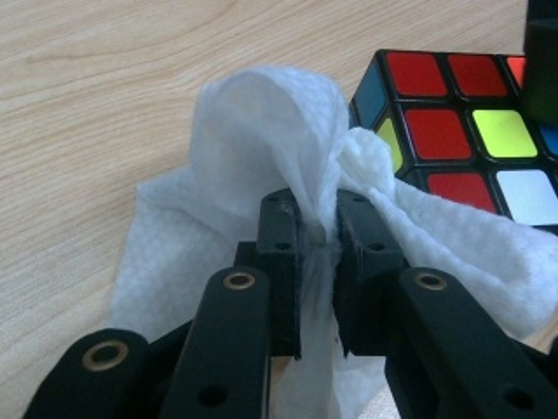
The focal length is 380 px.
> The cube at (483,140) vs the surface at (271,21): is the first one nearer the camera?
yes
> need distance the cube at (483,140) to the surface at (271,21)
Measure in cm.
Best guess: 11.5 cm.
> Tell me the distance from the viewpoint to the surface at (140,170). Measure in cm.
Close to 13.7 cm.
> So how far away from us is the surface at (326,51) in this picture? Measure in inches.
It's roughly 7.0 in from the lens.
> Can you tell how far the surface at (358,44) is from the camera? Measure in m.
0.183 m or so.
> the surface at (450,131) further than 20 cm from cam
no
